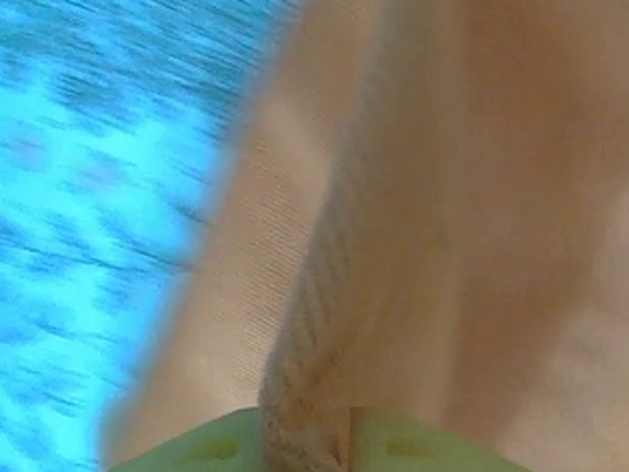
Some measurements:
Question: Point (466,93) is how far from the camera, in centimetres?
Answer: The camera is 17.0 cm from point (466,93).

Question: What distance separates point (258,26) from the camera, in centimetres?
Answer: It's 21.7 cm away.

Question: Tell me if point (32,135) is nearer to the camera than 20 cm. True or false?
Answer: False.

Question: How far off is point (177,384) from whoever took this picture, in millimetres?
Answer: Depth: 255 mm.

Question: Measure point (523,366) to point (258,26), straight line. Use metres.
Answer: 0.109 m or so.

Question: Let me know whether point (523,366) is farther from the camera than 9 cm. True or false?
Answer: True.

